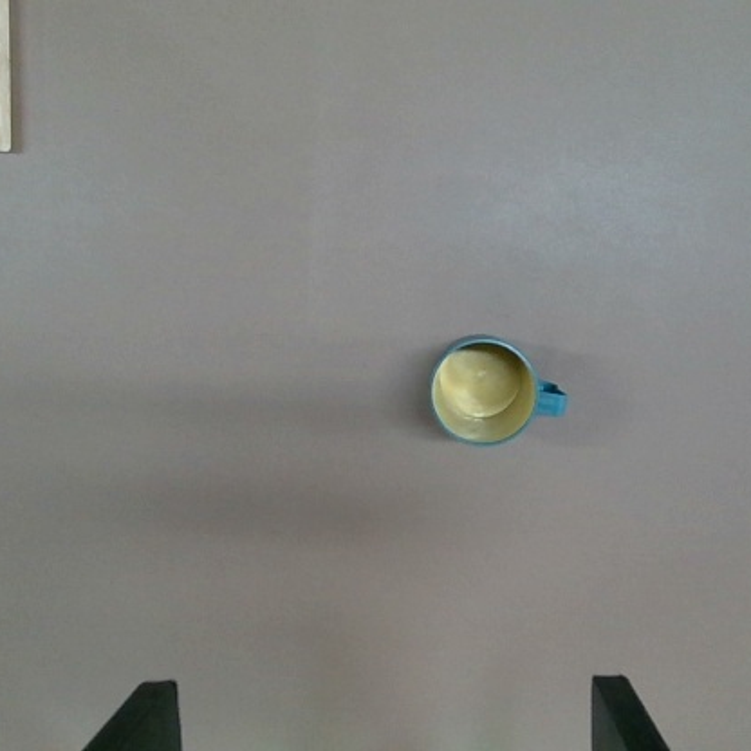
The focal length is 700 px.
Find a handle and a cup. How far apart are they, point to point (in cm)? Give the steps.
Handle: pixel (549, 401), depth ≈ 59.8 cm
Cup: pixel (490, 392), depth ≈ 62.0 cm
Difference in the image plane ≈ 5.0 cm
Depth difference = 62.0 - 59.8 = 2.2 cm
Distance = sqrt(difference in the image plane^2 + depth difference^2) = sqrt(5.0^2 + 2.2^2) = 5.5 cm
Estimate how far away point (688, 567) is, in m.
0.648
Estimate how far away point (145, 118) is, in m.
0.585
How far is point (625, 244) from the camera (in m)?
0.589
